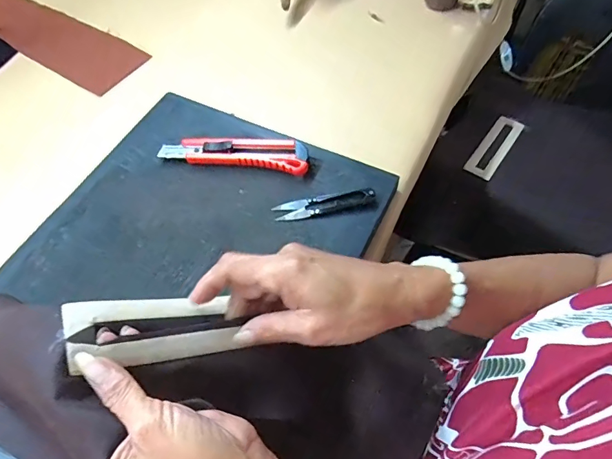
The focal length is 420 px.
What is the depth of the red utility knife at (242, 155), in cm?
44.4
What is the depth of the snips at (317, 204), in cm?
41.7
